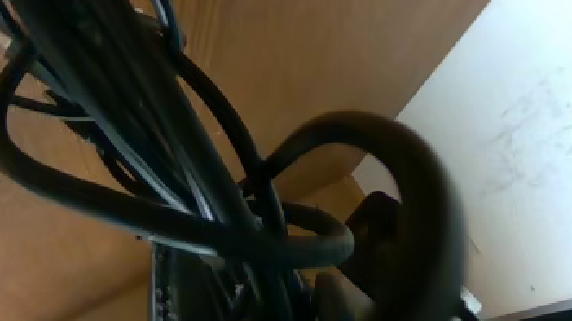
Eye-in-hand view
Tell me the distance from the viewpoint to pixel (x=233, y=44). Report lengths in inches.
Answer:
15.3 in
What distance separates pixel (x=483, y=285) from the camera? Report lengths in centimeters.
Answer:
90.8 cm
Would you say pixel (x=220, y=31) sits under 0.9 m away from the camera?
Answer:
Yes
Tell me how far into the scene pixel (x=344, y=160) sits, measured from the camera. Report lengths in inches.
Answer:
39.0 in
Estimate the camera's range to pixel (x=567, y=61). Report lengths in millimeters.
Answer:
568 mm
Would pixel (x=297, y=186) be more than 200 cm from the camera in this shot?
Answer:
No
